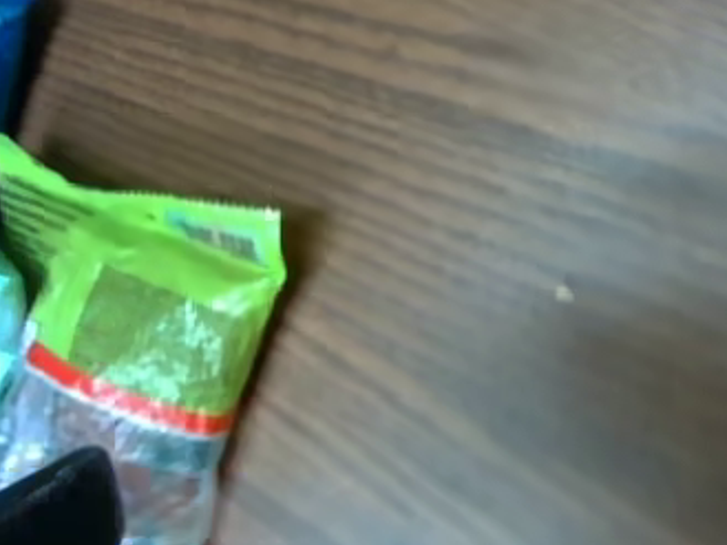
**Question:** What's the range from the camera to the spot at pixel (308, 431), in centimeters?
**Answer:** 28.0 cm

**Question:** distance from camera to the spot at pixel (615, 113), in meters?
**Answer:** 0.223 m

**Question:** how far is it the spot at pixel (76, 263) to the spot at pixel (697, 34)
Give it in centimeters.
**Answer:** 23.2 cm

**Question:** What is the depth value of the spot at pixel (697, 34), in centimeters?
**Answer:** 21.0 cm

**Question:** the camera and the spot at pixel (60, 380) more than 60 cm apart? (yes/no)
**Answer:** no

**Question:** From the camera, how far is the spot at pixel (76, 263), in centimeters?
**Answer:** 28.0 cm

